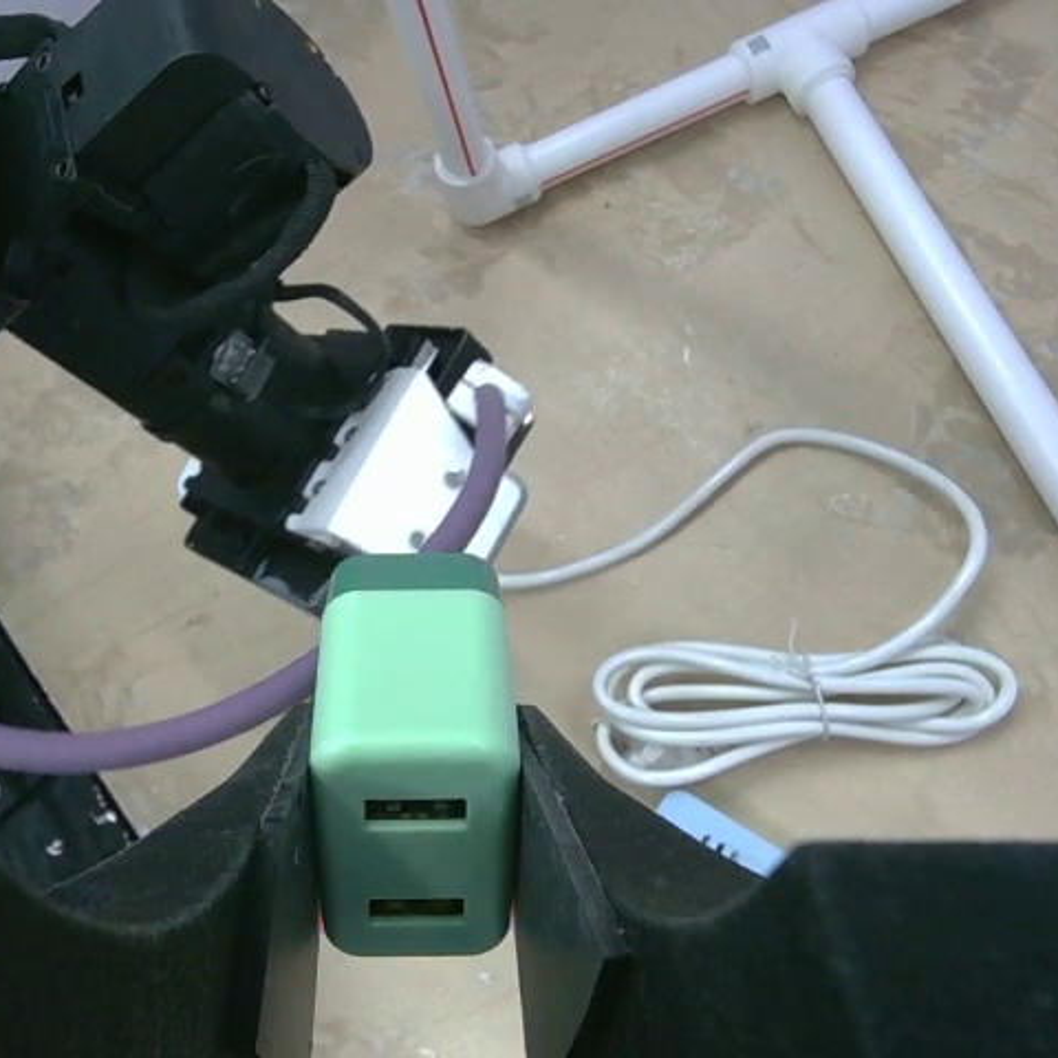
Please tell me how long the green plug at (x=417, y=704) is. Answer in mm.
54 mm

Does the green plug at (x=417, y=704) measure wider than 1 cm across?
yes

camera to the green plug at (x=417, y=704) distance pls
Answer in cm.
11.8 cm

